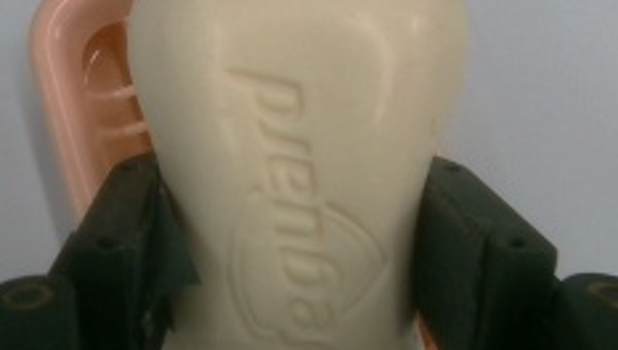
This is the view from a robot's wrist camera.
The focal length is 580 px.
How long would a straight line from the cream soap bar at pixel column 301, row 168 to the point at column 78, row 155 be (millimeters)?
The distance is about 63 millimeters.
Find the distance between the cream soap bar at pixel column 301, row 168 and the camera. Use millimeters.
About 81 millimeters from the camera.
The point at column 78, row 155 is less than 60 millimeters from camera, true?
no
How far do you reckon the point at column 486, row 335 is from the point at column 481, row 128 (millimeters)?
Around 111 millimeters, point to point.
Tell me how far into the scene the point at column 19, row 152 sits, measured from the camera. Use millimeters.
Somewhere near 146 millimeters.
